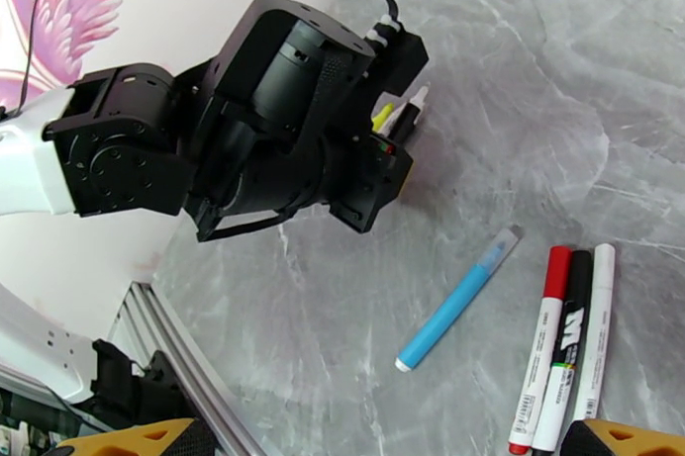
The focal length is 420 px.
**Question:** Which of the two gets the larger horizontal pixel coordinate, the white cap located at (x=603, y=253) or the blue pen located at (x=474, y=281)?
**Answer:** the white cap

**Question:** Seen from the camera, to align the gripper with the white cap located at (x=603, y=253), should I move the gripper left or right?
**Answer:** right

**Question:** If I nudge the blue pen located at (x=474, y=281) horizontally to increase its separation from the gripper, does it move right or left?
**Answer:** right

